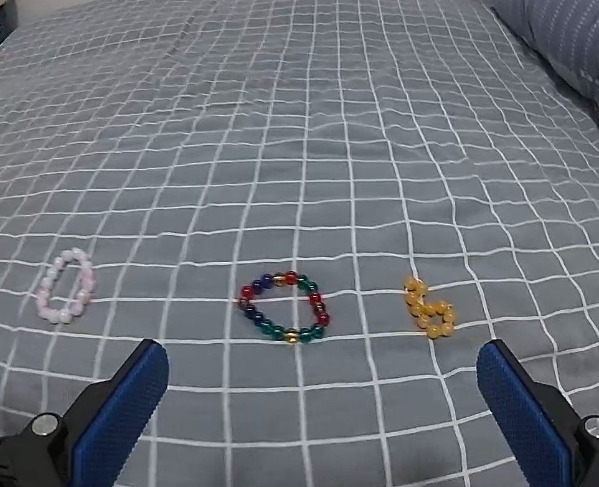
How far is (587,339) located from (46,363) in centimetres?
43.6

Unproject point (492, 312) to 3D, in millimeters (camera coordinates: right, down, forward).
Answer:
(150, 55, 269)

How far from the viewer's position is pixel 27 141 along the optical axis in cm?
49.2

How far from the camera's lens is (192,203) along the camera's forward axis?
0.370 metres

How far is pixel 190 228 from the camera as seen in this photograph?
34.6cm

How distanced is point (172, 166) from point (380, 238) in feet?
0.813

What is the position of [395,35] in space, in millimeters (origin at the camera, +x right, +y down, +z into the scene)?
(191, -425, 684)

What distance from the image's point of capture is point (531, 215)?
344 mm

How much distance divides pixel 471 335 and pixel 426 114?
34.4cm

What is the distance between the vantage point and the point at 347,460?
208 millimetres

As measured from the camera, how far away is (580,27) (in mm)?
443

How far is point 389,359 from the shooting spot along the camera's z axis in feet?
0.829

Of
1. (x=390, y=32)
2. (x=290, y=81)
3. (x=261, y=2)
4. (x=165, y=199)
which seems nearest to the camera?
(x=165, y=199)

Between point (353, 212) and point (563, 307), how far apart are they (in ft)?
0.690

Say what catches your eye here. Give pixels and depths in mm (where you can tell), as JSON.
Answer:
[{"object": "multicolour bracelet", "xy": [285, 308]}, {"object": "bedspread", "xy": [317, 113], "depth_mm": 491}]

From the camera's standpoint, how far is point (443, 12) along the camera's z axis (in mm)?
742

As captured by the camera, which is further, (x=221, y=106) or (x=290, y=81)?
(x=290, y=81)

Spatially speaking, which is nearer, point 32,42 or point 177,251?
point 177,251
